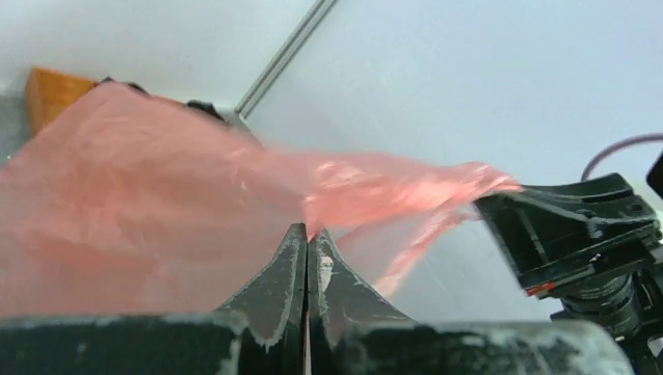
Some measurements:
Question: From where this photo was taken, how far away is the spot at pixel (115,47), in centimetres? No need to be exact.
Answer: Around 74 centimetres

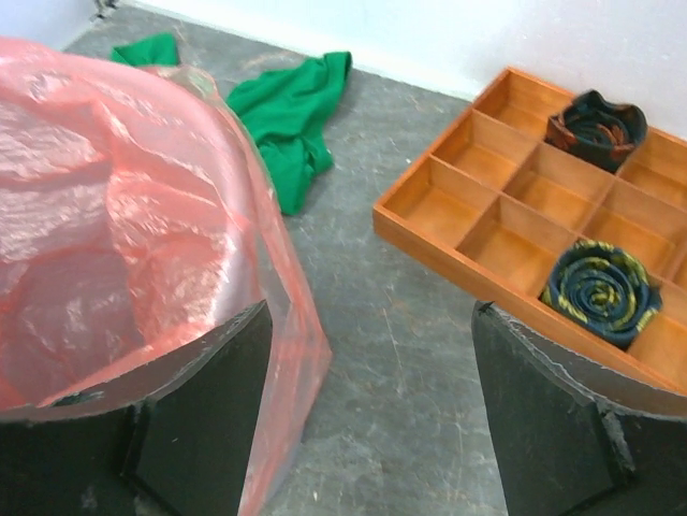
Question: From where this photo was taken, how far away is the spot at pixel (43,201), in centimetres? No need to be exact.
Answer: Around 28 centimetres

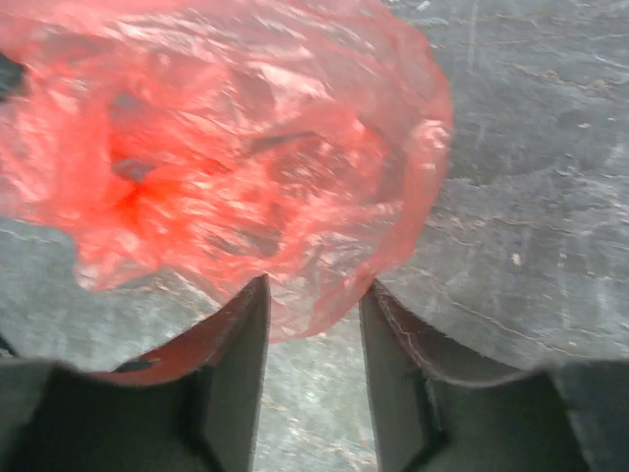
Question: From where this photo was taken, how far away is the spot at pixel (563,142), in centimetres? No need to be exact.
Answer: Around 21 centimetres

